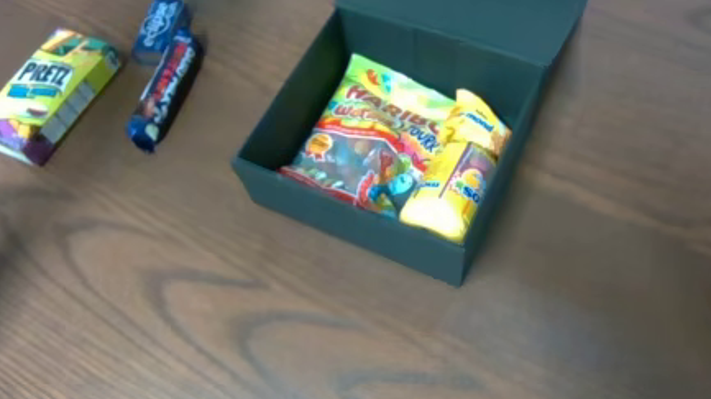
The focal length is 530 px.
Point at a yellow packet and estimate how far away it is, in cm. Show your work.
Position in the image: (440, 209)
Endpoints: (436, 157), (488, 181)
Apparent size = √((488 - 436)² + (181 - 157)²) = 57 px
Actual size ≈ 4.6 cm
Distance = focal length · actual size / apparent size = 530 · 4.6 / 57 = 42.8 cm
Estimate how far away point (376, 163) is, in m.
0.459
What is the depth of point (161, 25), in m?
0.566
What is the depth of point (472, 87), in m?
0.487
